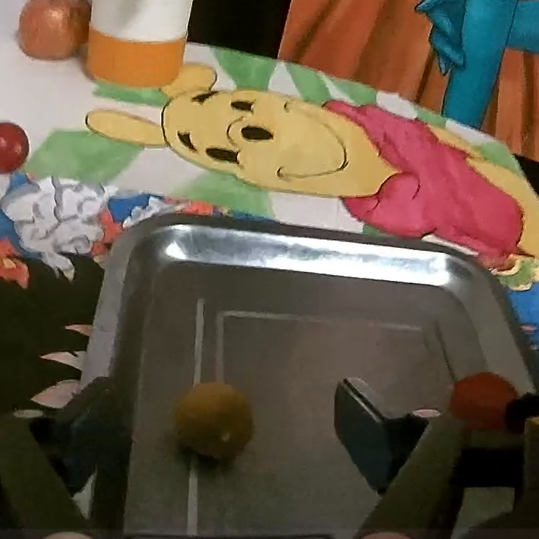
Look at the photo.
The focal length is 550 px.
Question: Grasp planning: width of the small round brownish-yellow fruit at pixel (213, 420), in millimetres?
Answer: 28

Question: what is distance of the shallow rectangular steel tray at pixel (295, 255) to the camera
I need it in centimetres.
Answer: 28.1

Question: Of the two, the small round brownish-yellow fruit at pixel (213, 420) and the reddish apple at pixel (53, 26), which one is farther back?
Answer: reddish apple

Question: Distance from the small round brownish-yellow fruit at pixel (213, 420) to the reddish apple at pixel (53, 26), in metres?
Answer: 0.369

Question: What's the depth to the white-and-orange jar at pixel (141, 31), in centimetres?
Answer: 38.3

